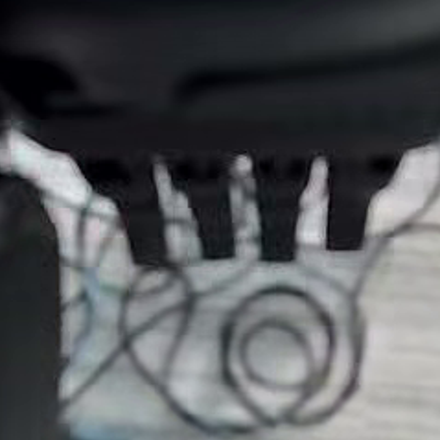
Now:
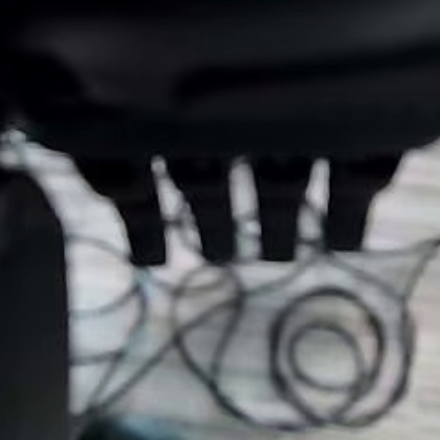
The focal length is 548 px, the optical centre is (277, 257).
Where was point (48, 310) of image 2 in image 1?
on the gripper
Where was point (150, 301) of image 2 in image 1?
[96, 306]
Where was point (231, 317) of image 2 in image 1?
[181, 319]
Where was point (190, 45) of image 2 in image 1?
on the gripper
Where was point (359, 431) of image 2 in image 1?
[312, 429]
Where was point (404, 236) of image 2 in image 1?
hidden
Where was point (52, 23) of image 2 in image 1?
on the gripper
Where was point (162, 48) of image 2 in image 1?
on the gripper
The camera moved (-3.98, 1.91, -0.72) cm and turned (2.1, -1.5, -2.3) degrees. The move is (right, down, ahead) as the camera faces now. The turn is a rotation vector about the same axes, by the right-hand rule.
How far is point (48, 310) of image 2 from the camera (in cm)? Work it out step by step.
In image 1: it moves with the camera, so can't triangulate
Depth by eye ~ 8.5 cm
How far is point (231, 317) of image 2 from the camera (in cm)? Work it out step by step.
In image 1: (181, 319)
Lens distortion: small
With the camera's turn undone = (181, 319) rotated by (-2.1, 1.5, 2.3) degrees = (192, 335)
Disparity in x = 192 - 231 = -39 px
Pixels from centre = 192 - 277 = -85 px
Depth = (focal length * move right - pixels from centre * move ahead) / disparity = (548 * (-3.98) - (-85) * (-0.72)) / (-39) = (-2181.04 - 61.2) / (-39) = -2242.24 / (-39) = 57.5 cm
